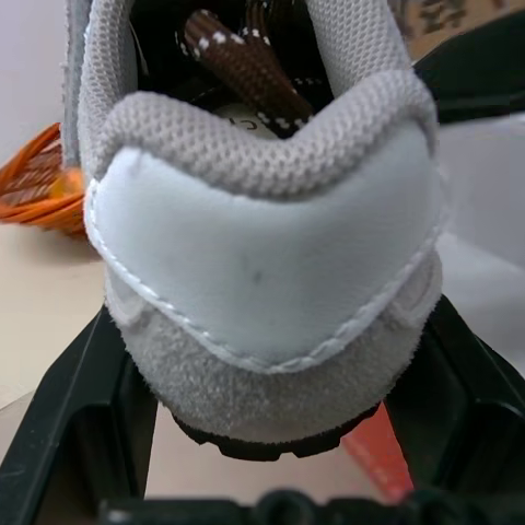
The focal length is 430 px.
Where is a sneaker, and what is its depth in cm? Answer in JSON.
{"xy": [265, 213], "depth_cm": 5.1}
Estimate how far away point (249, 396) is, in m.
0.057
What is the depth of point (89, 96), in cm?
6.9
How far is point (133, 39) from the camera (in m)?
0.074
